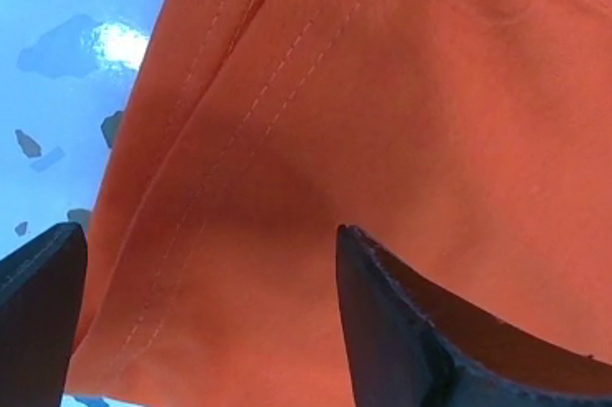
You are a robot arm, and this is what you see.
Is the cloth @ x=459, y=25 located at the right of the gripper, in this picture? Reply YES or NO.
YES.
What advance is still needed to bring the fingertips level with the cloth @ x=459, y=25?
3.4 cm.
